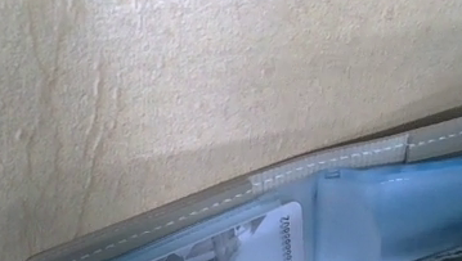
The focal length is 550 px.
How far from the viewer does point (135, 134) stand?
0.118 m

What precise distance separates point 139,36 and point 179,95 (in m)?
0.016

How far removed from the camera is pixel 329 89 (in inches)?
5.27

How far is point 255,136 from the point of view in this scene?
0.432ft

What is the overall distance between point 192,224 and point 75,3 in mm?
61

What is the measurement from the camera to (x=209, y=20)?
111mm

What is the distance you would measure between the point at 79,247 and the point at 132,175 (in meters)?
0.022

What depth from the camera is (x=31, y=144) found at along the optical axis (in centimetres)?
10.9

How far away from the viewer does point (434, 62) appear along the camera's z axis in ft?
0.471

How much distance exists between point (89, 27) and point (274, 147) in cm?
5.5

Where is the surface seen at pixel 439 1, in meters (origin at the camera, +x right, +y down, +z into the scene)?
(0.049, -0.030, 0.133)

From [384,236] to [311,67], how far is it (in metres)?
0.057

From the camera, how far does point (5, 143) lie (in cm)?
10.7

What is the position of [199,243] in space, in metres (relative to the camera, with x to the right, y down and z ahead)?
(-0.008, 0.029, 0.139)

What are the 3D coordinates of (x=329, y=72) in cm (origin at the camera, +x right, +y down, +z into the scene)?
(2.3, -1.3, 13.1)

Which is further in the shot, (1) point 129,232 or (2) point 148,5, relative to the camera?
(1) point 129,232

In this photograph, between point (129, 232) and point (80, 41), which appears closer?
point (80, 41)

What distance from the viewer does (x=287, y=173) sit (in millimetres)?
142

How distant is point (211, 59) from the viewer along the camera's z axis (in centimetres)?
11.6
